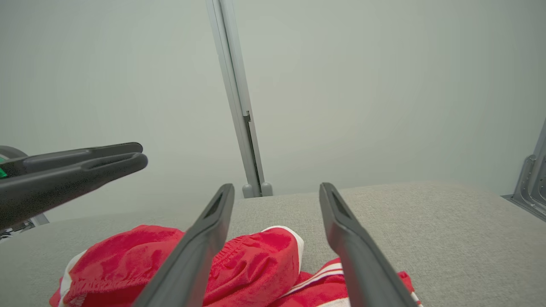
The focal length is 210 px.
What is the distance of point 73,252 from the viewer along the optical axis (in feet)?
1.15

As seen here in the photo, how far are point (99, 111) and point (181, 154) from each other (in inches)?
12.06

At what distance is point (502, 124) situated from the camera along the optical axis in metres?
0.65

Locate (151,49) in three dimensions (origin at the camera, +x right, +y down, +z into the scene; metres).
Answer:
(-0.365, -0.366, 0.623)

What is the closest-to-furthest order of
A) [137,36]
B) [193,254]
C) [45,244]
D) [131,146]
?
[193,254]
[131,146]
[45,244]
[137,36]

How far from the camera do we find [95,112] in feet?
2.31

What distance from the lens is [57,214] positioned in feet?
2.91

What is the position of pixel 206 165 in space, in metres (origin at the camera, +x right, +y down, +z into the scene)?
(-0.242, -0.019, 0.769)

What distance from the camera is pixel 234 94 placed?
66.7cm

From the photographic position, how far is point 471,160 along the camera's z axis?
0.71 meters

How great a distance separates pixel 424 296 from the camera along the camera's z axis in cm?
20.3

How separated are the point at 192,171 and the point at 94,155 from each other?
2.148 feet

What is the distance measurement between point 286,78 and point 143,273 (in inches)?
23.76

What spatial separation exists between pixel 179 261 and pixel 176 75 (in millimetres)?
723

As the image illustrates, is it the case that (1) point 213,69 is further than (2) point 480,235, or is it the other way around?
(1) point 213,69

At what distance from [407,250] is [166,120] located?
0.74 m

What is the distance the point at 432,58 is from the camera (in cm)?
59.2

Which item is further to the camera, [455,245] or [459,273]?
[455,245]

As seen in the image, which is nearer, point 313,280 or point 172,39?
point 313,280

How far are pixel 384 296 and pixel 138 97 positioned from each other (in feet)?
2.72

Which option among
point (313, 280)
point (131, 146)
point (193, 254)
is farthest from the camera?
point (313, 280)

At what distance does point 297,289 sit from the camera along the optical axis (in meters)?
0.20

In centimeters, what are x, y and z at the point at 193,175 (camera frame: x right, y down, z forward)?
(-29.6, 1.8, 78.8)
